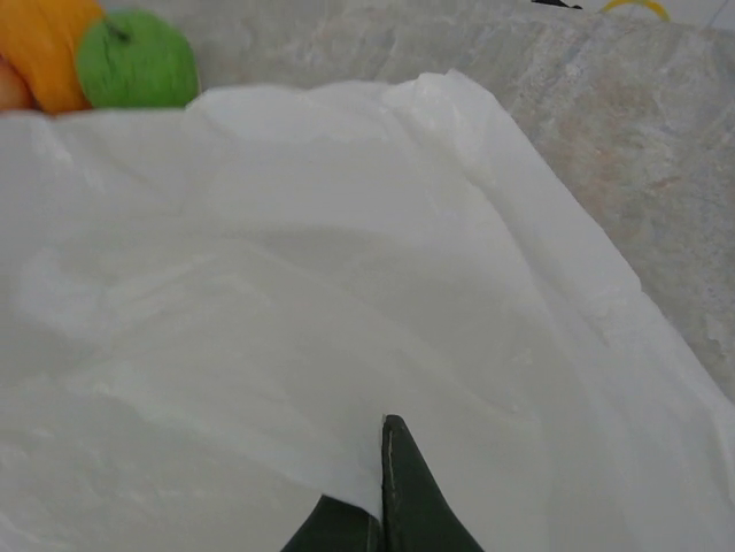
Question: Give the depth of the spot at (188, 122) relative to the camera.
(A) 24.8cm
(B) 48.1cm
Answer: A

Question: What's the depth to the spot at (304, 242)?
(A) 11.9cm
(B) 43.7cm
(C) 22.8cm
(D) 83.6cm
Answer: C

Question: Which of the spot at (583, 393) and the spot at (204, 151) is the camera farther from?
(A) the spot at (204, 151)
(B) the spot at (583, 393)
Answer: A

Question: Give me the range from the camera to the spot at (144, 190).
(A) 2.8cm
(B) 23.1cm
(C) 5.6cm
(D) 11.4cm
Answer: B

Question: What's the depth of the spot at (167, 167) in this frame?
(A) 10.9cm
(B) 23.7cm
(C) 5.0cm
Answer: B

